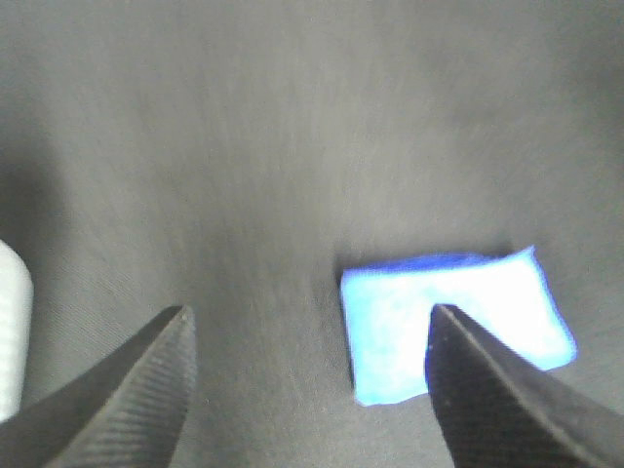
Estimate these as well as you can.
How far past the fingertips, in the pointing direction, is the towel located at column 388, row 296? 0.225 m along the approach axis.
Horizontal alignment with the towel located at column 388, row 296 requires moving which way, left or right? Right.
